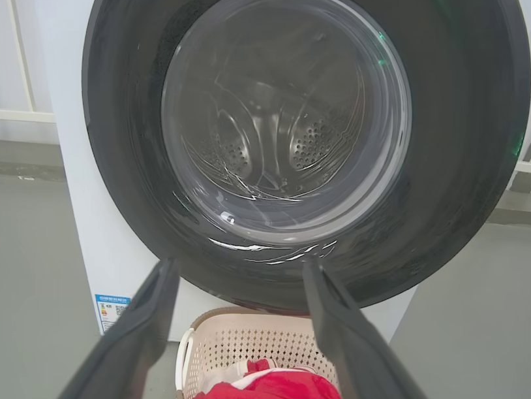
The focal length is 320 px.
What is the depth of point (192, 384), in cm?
55.0
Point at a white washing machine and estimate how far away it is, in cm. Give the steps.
Pixel: (291, 119)
Opposite edges: (64, 163), (515, 163)
Apparent size = 515 - 64 = 451 px
True size: about 60.4 cm
Depth = focal length * true size / apparent size = 320 * 60.4 / 451 = 42.9 cm
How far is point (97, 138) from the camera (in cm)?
42.8
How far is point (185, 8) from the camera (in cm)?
37.2
